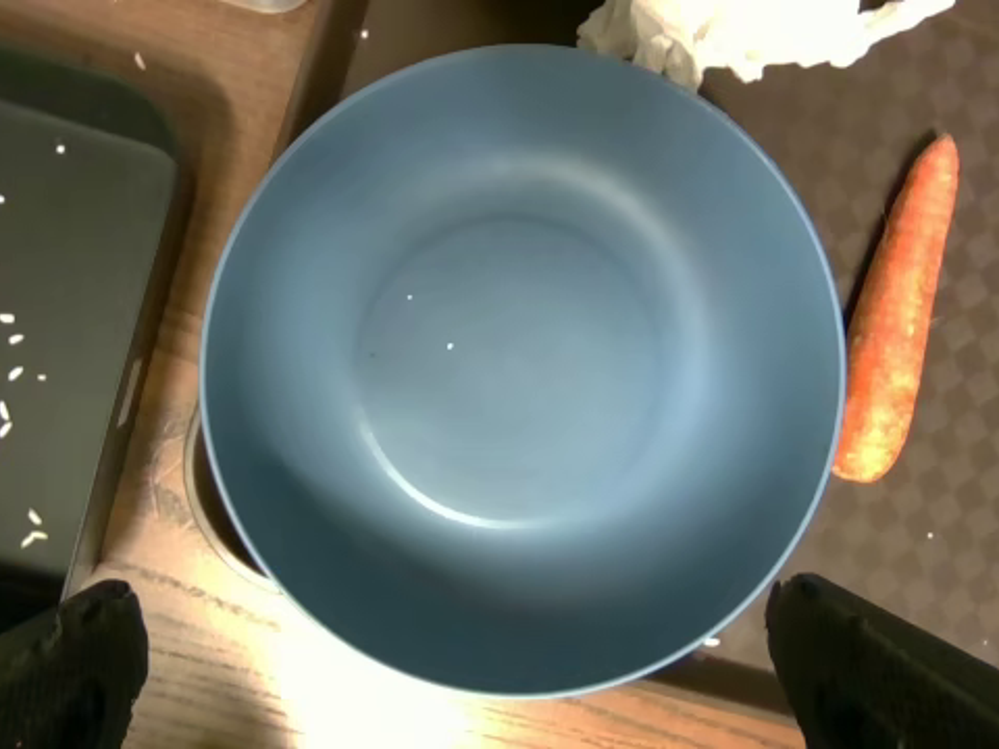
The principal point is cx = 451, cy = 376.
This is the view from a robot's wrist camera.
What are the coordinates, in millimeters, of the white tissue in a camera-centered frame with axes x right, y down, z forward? (80, -118, 235)
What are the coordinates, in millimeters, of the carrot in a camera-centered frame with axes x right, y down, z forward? (161, -23, 244)
